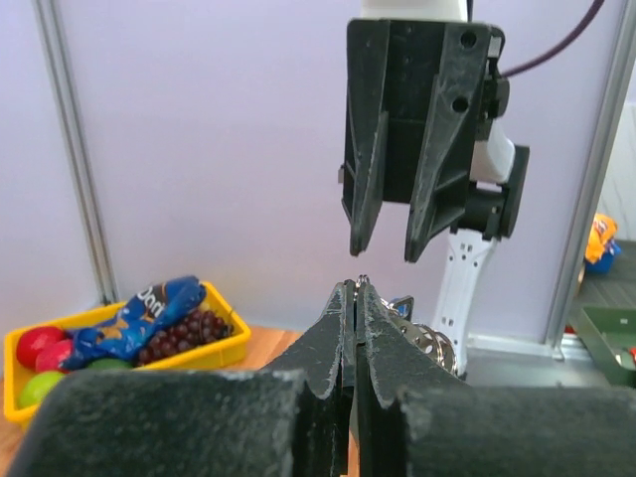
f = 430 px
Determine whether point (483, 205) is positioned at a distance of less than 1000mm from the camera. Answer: Yes
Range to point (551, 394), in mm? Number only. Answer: 32
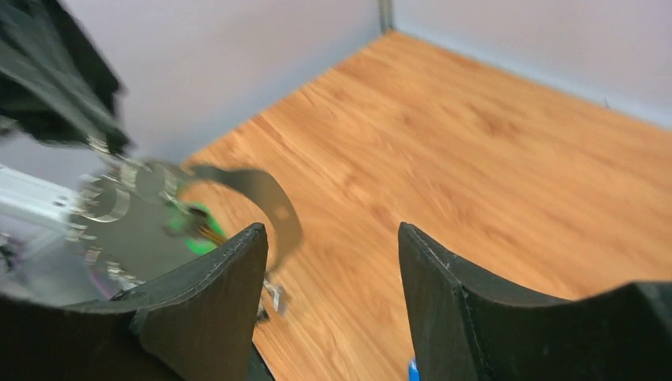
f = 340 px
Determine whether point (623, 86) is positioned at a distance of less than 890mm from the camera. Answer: Yes
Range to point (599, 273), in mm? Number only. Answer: 434
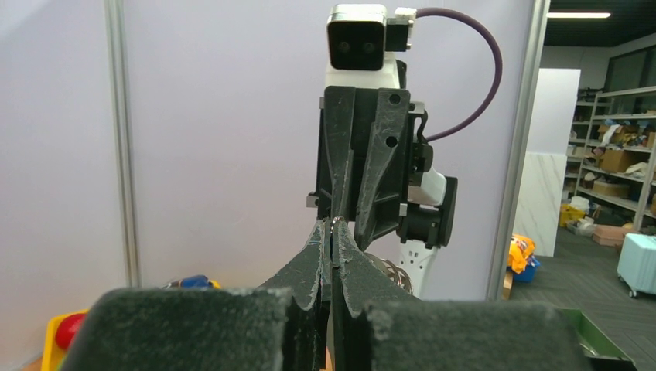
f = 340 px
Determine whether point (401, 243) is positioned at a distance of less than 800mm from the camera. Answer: Yes
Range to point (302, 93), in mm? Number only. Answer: 836
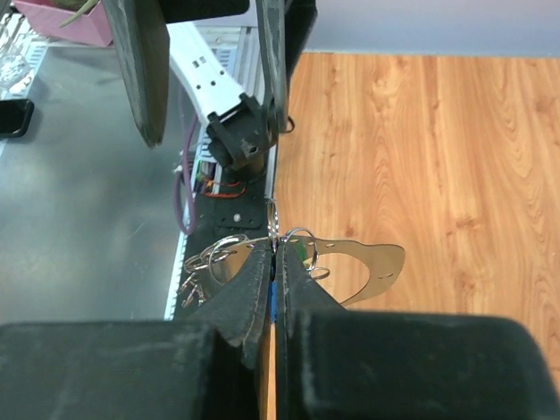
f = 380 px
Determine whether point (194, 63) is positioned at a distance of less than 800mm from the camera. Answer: Yes
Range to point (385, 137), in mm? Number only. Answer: 618
